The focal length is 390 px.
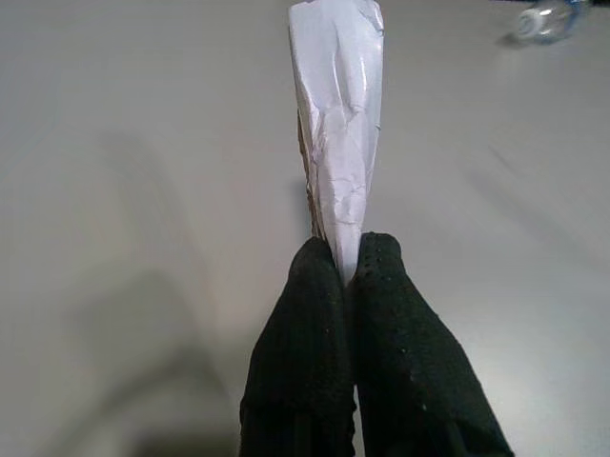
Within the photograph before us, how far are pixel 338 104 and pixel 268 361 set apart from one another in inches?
2.32

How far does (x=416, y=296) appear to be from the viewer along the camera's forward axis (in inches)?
2.82

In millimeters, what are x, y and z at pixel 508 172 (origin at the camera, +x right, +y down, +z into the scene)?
(128, -34, 244)

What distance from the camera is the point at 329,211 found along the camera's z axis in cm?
8.5

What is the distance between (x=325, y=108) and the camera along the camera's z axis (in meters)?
0.091

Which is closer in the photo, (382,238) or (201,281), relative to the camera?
(382,238)

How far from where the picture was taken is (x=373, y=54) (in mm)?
94

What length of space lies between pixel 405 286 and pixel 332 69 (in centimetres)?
5.4

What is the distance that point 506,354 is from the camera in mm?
155

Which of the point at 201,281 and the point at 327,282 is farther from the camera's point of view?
the point at 201,281

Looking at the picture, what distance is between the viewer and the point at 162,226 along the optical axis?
7.25 inches

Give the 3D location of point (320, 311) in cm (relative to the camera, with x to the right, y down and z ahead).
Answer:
(0.3, 1.5, 6.8)

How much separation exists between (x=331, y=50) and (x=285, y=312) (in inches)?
2.49

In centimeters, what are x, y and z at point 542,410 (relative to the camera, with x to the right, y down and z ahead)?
(8.7, 6.7, 14.2)

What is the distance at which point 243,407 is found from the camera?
2.54 inches

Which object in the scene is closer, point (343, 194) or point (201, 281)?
point (343, 194)

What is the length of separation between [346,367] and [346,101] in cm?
5.9

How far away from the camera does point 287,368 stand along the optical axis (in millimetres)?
62

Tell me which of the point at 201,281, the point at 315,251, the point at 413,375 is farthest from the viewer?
the point at 201,281

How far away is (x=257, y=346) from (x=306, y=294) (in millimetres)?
13

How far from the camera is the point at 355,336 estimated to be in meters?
0.074

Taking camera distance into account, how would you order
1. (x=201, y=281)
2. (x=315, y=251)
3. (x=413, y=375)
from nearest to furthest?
(x=413, y=375), (x=315, y=251), (x=201, y=281)

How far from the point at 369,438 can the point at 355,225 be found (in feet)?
0.134
